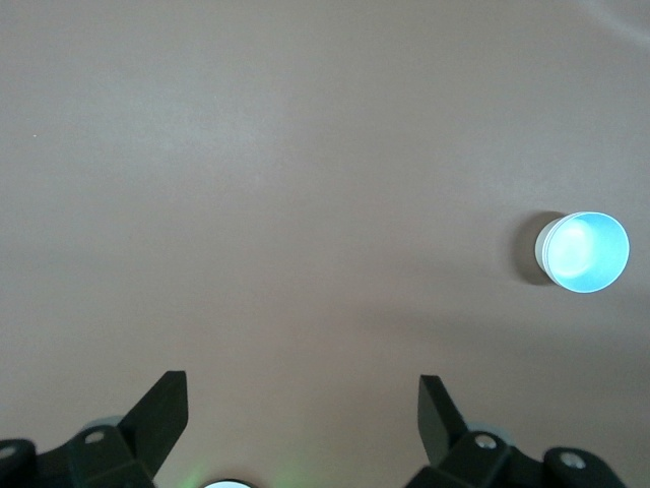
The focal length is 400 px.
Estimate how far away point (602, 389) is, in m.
0.66
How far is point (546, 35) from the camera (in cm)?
58.1
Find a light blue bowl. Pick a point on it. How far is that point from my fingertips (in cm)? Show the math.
Where the fingertips would meet: pixel (303, 397), depth ≈ 16.4 cm
Light blue bowl: pixel (583, 246), depth ≈ 60.6 cm
Forward = object depth − fingertip depth = 60.6 − 16.4 = 44.2 cm
Right of the fingertips ≈ 40.7 cm
Down from the fingertips ≈ -6.5 cm
Straight-line distance = √(forward² + right² + down²) = √(44.2² + 40.7² + (-6.5)²) = 60.4 cm
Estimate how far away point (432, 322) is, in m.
0.64
